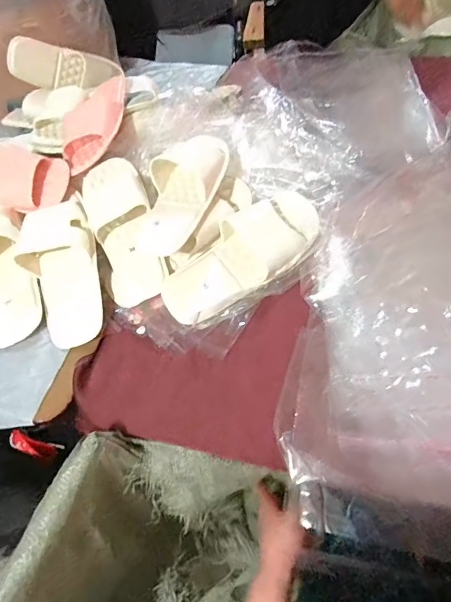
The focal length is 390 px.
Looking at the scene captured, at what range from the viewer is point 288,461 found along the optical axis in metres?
0.448

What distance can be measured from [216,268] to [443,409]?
0.351 m

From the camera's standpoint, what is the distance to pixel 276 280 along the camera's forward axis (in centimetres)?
57.9

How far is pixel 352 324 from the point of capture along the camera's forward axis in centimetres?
53.5

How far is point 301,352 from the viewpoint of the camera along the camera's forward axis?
0.527 m

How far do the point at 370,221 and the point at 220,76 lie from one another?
0.726 m

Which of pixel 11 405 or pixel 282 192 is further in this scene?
pixel 282 192

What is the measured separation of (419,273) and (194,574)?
598 millimetres

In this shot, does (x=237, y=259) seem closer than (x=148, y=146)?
Yes

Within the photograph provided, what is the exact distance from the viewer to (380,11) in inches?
44.10

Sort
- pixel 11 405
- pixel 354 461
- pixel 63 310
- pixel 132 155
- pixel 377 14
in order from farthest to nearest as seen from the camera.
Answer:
pixel 377 14 → pixel 132 155 → pixel 63 310 → pixel 11 405 → pixel 354 461

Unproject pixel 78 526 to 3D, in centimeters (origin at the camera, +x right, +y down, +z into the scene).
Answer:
(-17.4, 26.7, 46.2)

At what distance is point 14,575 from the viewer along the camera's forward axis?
1.358 feet

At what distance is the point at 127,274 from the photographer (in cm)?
63.0

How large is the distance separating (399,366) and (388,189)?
0.271m

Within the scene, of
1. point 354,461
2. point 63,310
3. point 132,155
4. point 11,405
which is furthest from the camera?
point 132,155

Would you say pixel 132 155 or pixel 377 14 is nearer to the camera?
pixel 132 155

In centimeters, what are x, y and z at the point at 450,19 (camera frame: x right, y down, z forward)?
(59.9, -74.7, 103.8)

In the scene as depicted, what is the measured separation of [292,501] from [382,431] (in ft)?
0.418

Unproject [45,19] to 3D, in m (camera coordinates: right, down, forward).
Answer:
(-0.381, -0.594, 0.825)

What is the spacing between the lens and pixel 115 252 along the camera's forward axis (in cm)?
63.5

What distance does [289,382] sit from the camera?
0.507m

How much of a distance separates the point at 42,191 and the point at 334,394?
56.8 centimetres
